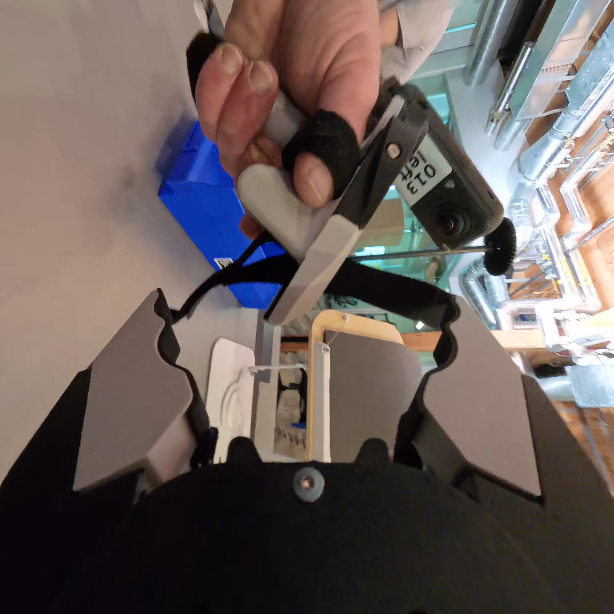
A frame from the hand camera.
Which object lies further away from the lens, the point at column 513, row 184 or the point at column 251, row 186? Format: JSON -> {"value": "point at column 513, row 184"}
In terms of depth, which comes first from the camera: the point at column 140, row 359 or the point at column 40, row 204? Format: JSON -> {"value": "point at column 140, row 359"}
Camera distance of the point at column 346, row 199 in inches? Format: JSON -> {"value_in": 4.4}
